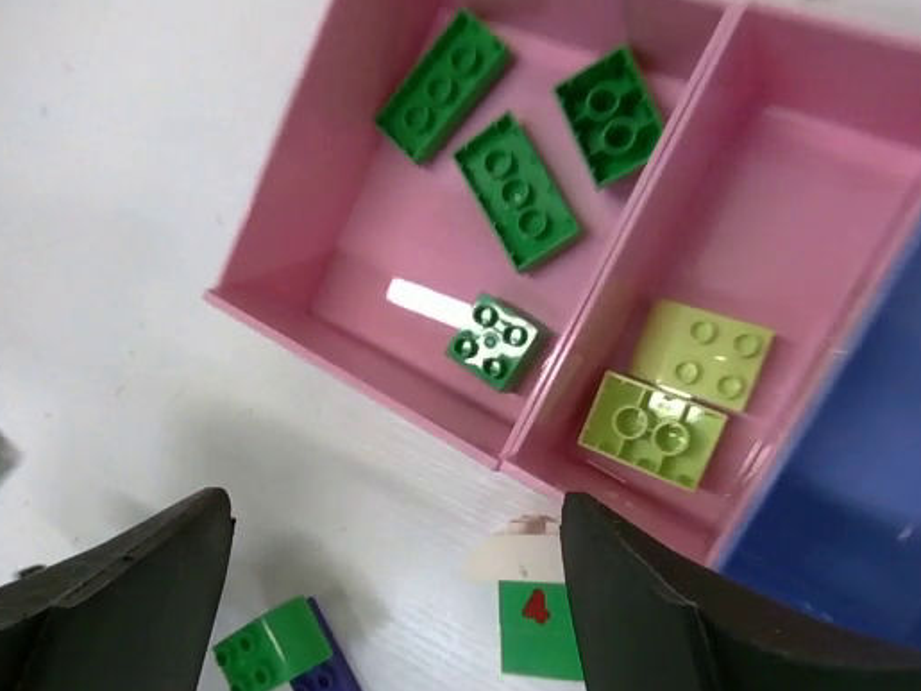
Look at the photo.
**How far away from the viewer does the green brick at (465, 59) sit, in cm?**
It's about 31.6 centimeters away.

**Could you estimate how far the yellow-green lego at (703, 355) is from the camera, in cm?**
Maybe 26.3 centimeters.

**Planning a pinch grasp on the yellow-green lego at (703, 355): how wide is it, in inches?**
About 1.7 inches, judging by the image.

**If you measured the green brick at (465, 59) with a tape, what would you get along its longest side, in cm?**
Around 6.3 centimeters long.

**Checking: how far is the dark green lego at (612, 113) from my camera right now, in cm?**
I'd say 27.5 centimeters.

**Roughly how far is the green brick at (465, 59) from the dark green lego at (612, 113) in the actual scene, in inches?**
roughly 3.2 inches

